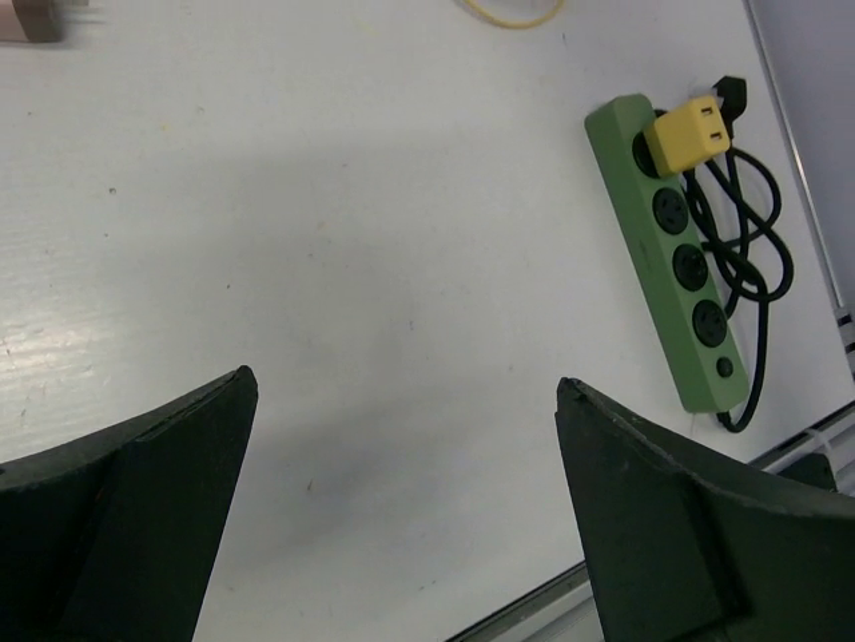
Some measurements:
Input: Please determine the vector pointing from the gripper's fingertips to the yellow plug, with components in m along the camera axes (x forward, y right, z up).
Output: (0.204, 0.186, 0.147)
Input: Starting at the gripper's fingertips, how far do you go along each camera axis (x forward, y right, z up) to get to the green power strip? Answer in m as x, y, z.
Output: (0.234, 0.172, 0.103)
